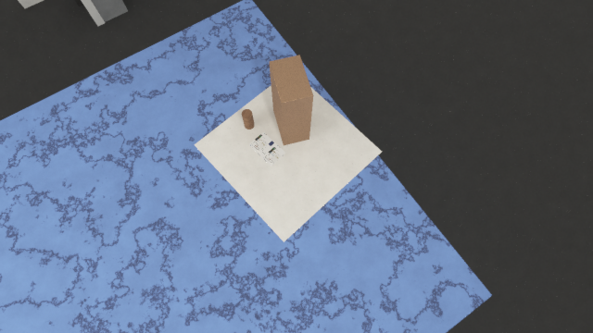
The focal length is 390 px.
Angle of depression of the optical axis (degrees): 68 degrees
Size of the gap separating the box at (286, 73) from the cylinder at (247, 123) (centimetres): 5.9 cm
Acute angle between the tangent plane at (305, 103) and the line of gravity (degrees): 0 degrees
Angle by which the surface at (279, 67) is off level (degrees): 0 degrees
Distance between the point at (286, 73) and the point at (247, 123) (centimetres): 21.3 cm
